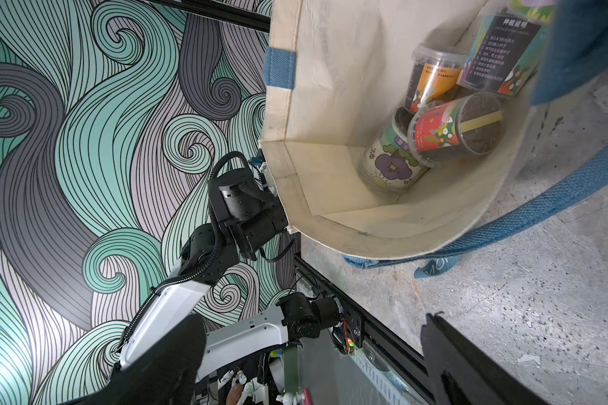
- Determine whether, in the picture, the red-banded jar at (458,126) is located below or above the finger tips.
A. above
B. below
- A
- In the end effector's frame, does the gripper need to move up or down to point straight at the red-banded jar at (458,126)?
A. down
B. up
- B
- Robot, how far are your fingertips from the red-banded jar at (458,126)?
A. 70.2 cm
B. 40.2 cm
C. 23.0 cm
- C
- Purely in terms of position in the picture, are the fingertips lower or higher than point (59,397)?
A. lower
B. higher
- B
